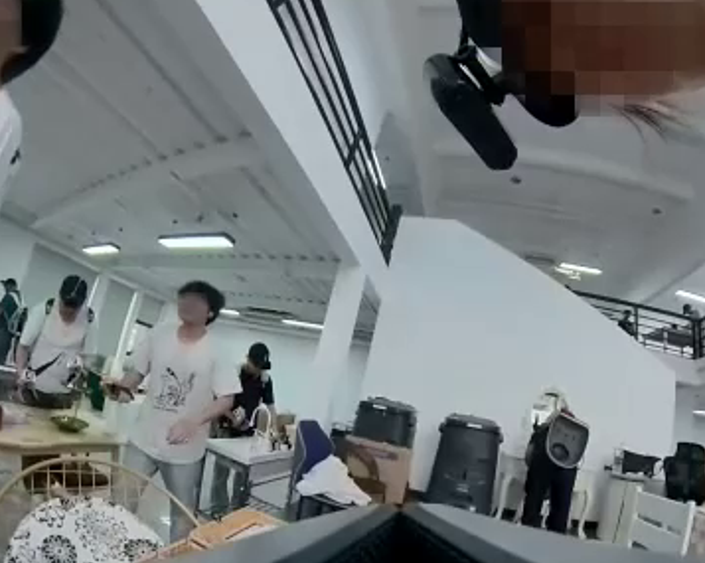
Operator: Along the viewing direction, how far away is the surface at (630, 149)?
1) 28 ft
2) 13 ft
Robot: 2
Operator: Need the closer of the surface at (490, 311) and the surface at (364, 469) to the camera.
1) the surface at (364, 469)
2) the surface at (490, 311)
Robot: 1
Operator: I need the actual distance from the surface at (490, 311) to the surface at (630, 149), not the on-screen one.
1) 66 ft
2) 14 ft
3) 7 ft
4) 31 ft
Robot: 2
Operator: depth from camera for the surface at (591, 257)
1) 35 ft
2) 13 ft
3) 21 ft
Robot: 3
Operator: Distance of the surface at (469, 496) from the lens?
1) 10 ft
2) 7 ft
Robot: 2
